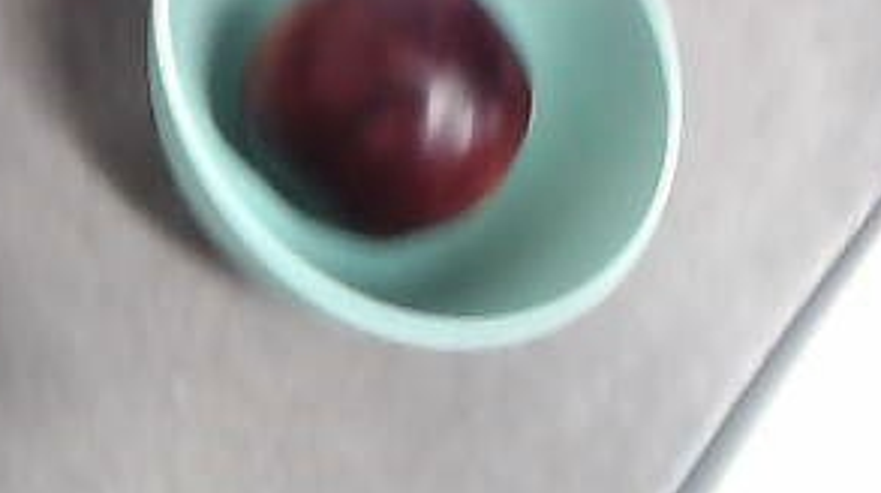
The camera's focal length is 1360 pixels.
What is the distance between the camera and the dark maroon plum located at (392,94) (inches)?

The depth is 11.0 in.

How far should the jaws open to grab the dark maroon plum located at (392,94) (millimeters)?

It's about 57 mm across.

